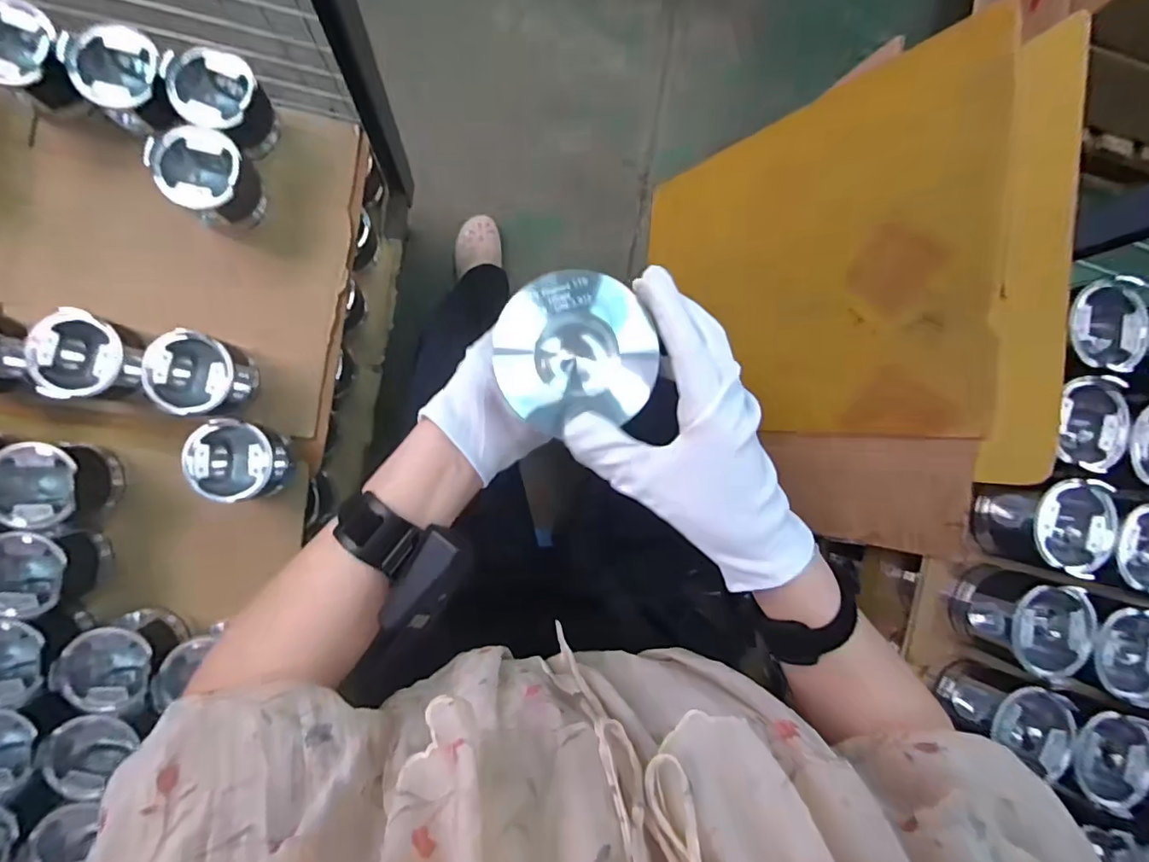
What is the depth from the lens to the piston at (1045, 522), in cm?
59.4
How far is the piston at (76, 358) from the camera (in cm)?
64.5
